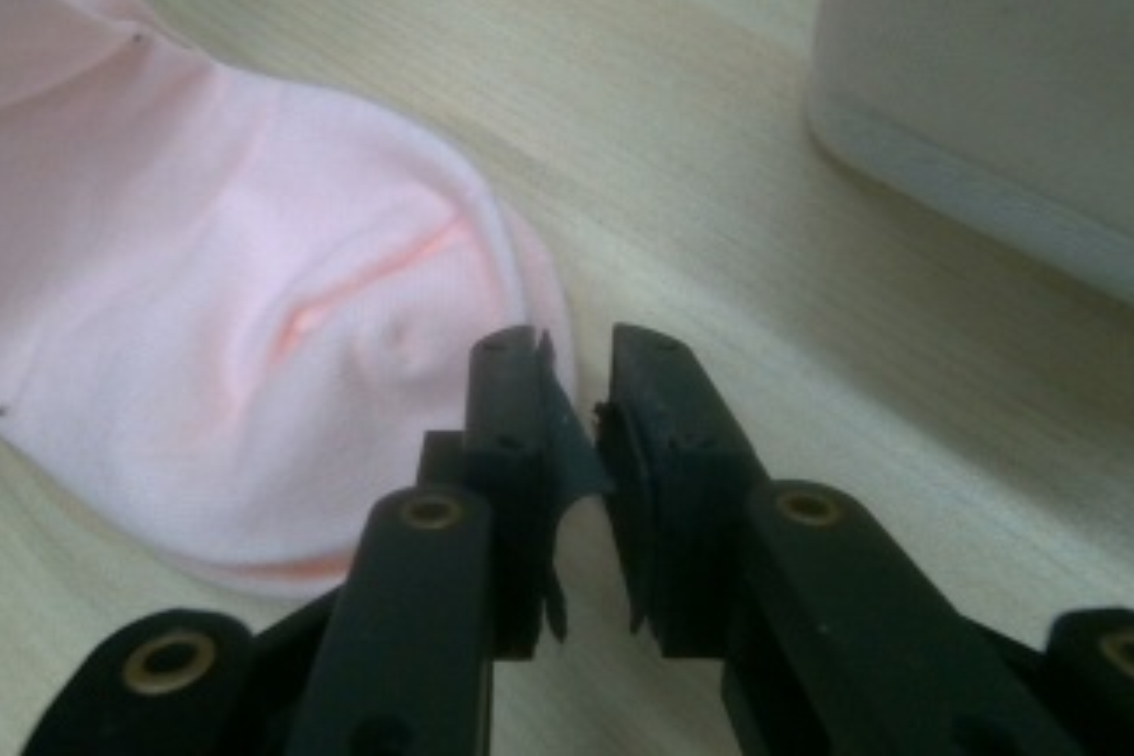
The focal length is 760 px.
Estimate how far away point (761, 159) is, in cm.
12.2
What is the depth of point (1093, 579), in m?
0.095
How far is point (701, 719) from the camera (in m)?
0.103
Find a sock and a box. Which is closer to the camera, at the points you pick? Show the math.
Sock: pixel (166, 320), depth ≈ 12.2 cm
Box: pixel (1041, 110), depth ≈ 8.7 cm
Compare the depths: 8.7 < 12.2
Closer to the camera: box
